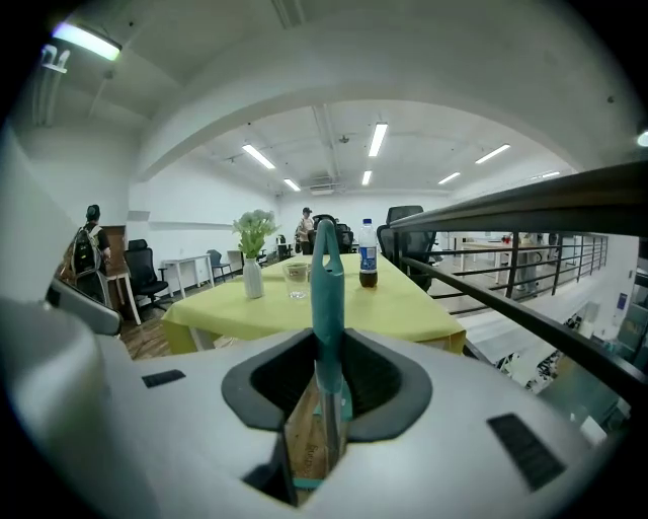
the teal broom handle at (327, 294) range from camera (meters) ... 0.09
distance from camera to the point at (299, 203) (meters) ... 6.10
distance camera to the point at (353, 215) (meters) ... 5.80
the teal broom handle at (327, 294)–the point at (297, 381) distance (meters) ... 0.06
the point at (288, 157) depth estimate (meters) ... 4.05
farther from lens, the point at (257, 200) or the point at (297, 381) ... point at (257, 200)
the point at (340, 182) depth value (meters) ... 5.73
